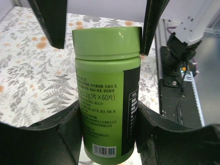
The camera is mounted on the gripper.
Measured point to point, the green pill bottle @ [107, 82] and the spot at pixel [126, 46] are 0.025 m apart.
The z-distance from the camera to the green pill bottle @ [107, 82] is 0.086 m.
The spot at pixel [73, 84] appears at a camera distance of 0.457 m.
